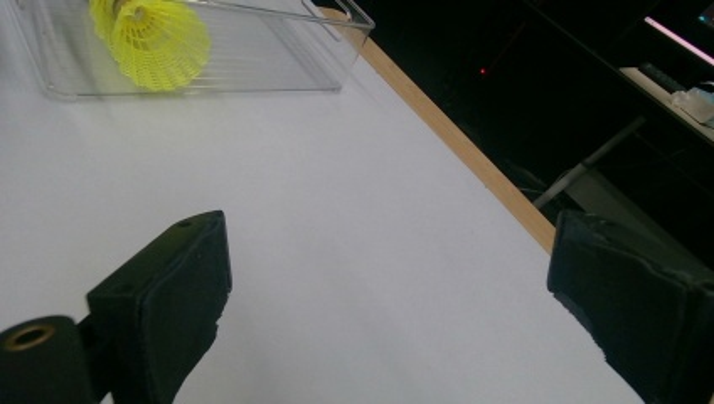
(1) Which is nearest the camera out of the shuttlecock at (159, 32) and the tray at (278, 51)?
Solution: The shuttlecock
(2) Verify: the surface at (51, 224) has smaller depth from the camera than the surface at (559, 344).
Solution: Yep
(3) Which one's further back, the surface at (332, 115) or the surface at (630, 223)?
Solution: The surface at (630, 223)
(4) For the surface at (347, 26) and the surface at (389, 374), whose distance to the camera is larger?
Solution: The surface at (347, 26)
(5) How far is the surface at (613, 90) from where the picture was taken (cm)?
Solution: 94.3 cm
